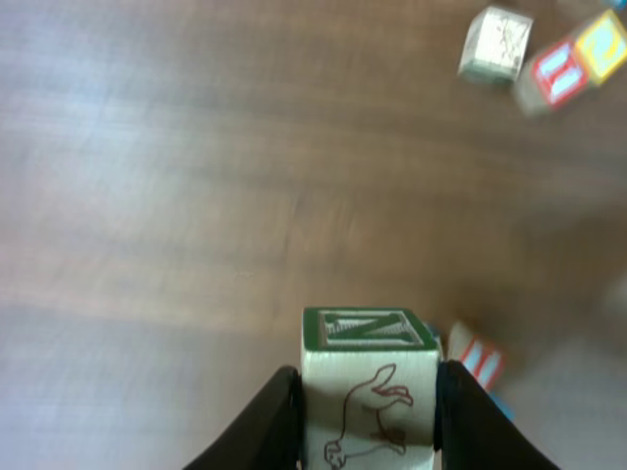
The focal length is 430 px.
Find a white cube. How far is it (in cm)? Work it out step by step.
Location: (371, 350)
Endpoints: (303, 389), (434, 389)
Size in the image = 434 - 303 = 131 px
Real size: about 2.7 cm
Distance = focal length * real size / size in the image = 430 * 2.7 / 131 = 8.9 cm
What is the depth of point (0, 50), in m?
0.24
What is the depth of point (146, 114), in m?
0.26
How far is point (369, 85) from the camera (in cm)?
27.2
